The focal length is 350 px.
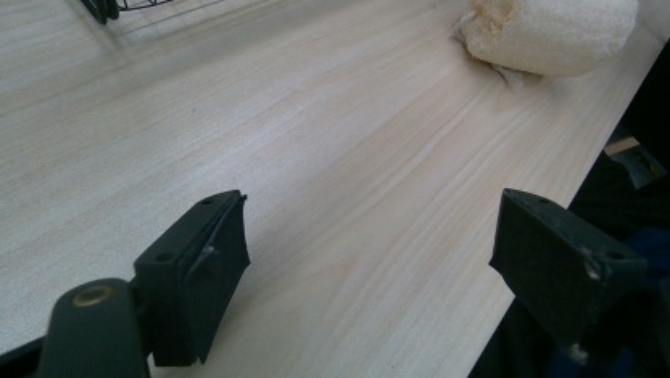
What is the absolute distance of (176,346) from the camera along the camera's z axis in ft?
0.22

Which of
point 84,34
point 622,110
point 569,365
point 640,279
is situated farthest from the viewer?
point 622,110

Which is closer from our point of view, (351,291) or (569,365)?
(351,291)

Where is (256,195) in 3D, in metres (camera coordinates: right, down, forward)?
(-0.032, 0.003, 0.143)

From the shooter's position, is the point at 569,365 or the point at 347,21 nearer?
the point at 347,21

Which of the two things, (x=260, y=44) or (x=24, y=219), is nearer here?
(x=24, y=219)

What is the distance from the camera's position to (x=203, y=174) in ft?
0.45

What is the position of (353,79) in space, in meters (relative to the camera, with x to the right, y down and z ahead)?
(0.010, -0.057, 0.183)

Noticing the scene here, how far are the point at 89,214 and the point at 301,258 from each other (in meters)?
0.08

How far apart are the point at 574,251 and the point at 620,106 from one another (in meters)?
0.28

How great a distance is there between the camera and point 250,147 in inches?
5.88

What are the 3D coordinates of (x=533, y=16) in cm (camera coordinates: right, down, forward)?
(10.4, -9.0, 18.0)

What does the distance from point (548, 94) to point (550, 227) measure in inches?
8.26

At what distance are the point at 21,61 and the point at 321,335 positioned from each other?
0.15 metres

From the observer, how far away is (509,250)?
0.09 meters

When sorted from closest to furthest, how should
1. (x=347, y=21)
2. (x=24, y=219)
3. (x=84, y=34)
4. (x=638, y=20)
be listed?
(x=24, y=219) < (x=84, y=34) < (x=347, y=21) < (x=638, y=20)

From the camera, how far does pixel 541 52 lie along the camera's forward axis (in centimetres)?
19.8

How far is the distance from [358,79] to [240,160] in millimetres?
79

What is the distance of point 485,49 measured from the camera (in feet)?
0.68

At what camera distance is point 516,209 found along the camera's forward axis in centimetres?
8.8

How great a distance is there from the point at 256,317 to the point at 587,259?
0.10 metres

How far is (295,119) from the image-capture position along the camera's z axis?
162 mm

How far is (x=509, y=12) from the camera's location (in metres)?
0.18
